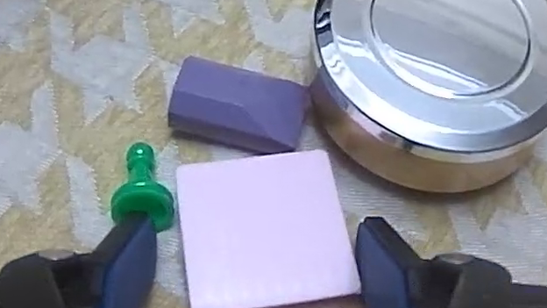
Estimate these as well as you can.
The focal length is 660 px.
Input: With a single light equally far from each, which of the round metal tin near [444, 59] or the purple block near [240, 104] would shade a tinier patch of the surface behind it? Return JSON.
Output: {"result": "the purple block"}
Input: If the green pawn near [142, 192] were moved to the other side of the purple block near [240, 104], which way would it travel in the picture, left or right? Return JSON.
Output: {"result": "right"}
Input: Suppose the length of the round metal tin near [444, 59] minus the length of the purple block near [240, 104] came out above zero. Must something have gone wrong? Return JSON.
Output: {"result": "no"}
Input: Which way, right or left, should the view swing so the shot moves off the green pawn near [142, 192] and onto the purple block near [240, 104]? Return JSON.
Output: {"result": "right"}
